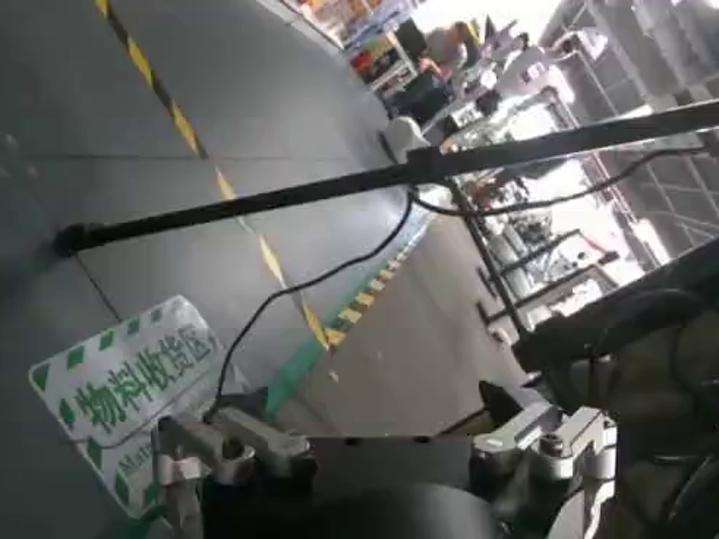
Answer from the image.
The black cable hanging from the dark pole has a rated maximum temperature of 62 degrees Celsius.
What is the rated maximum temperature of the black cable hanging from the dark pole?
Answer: The cable's rated maximum temperature is 62 degrees Celsius.
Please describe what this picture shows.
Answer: The picture shows a tilted view of an industrial workspace, with a gripper at the bottom edge, a grey floor bearing striped tape and a green-and-white sign, and cluttered equipment in the background.
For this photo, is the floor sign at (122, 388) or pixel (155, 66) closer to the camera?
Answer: the floor sign at (122, 388)
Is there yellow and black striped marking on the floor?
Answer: Yes, there is.
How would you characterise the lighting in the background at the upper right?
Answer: Very bright and overexposed.
